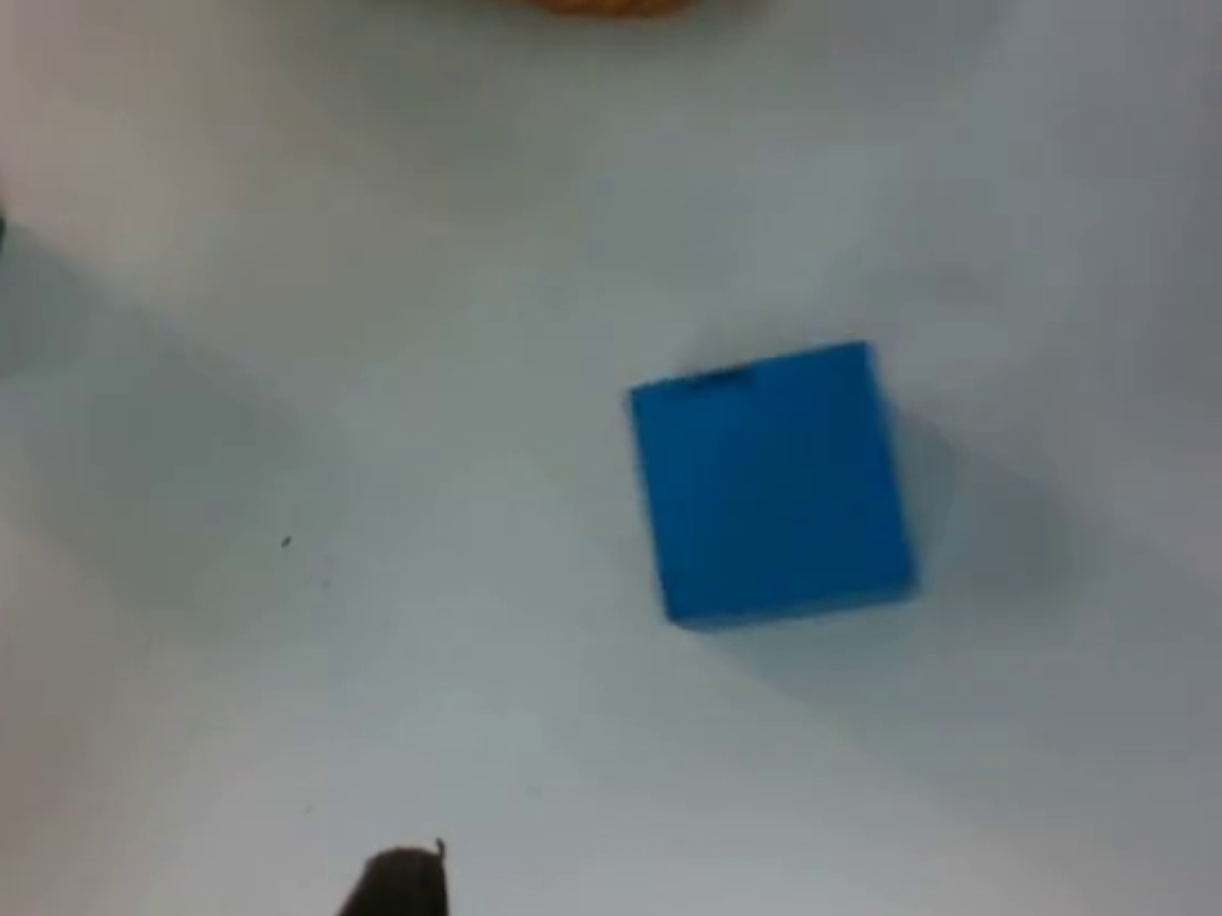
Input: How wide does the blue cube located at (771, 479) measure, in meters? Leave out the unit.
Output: 0.048
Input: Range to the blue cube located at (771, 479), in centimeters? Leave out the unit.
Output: 26.7
